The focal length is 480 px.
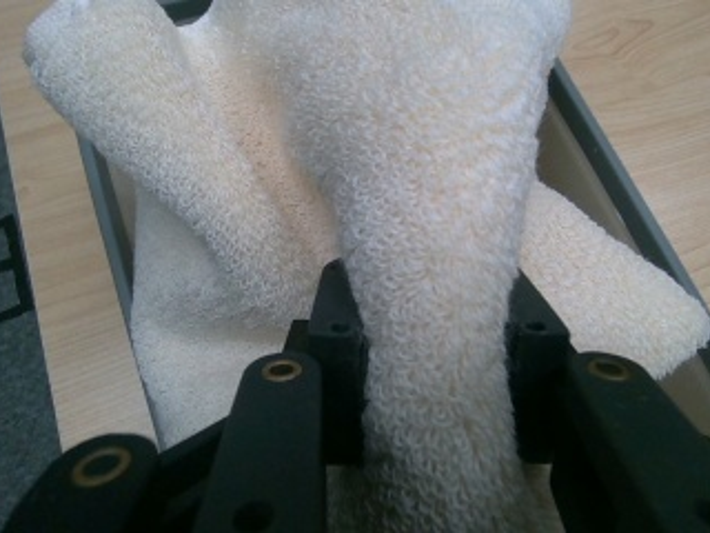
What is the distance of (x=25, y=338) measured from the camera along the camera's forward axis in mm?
865

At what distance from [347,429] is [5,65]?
34.9 cm

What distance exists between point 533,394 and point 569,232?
55 millimetres

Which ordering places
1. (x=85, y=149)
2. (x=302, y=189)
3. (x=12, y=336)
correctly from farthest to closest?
(x=12, y=336), (x=85, y=149), (x=302, y=189)

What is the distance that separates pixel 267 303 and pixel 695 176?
0.960 feet

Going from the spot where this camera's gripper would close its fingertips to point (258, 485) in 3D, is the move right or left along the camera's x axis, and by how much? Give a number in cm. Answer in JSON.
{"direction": "left", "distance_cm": 2.3}

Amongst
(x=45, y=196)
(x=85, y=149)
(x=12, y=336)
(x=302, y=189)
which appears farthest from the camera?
(x=12, y=336)

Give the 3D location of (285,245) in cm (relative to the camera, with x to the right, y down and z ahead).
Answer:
(-1.5, -0.5, 10.5)

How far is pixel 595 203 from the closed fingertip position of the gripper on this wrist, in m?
0.132

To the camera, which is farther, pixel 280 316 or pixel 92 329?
pixel 92 329

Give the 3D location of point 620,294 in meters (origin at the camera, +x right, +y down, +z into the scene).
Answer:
(0.059, 0.006, 0.104)

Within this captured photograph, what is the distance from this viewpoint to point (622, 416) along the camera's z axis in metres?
0.061

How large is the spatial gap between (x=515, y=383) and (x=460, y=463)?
0.015m

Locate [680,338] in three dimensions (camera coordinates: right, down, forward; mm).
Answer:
(67, 15, 97)

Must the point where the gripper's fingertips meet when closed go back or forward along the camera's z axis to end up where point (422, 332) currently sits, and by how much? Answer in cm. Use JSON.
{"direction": "back", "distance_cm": 3.6}

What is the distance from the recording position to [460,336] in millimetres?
76

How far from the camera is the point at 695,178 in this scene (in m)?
0.283

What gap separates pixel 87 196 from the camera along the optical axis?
27.9 cm

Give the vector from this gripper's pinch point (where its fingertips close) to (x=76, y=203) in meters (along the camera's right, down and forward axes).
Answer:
(-0.172, -0.044, 0.165)

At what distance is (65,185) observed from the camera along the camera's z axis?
28.2 centimetres

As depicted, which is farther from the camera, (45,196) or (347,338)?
(45,196)

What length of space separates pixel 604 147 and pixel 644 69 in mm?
165

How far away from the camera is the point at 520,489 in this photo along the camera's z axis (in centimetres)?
7.4

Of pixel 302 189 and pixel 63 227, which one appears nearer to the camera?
pixel 302 189

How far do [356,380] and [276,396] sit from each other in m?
0.015

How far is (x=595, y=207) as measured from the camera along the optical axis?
0.668 ft

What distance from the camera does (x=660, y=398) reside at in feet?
0.212
